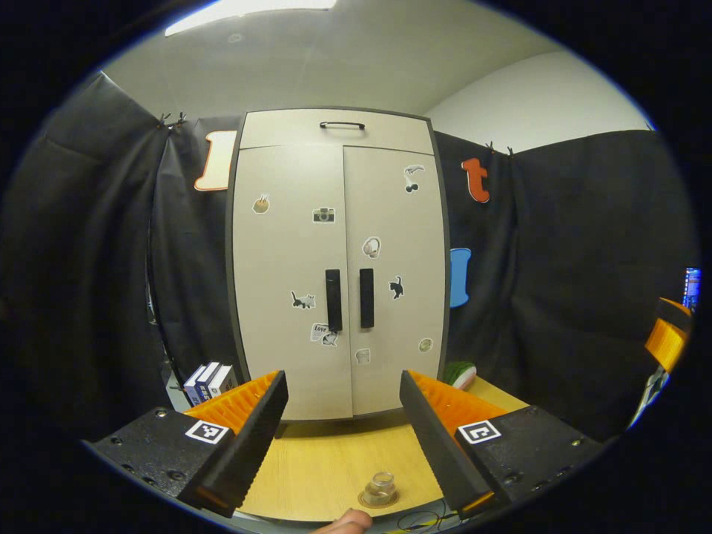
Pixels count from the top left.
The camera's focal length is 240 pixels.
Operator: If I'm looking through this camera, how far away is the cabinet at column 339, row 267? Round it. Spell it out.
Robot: Forty-nine centimetres
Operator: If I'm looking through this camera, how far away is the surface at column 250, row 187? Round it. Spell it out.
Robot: Forty-five centimetres
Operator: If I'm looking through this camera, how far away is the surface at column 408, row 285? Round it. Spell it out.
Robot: Fifty-two centimetres
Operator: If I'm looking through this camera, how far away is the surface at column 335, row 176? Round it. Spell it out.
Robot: Forty-eight centimetres
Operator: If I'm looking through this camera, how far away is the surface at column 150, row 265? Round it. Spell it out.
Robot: Sixty-four centimetres
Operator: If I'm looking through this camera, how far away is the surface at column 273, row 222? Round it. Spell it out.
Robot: Forty-six centimetres
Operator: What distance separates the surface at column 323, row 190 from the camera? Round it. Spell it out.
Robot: Forty-eight centimetres
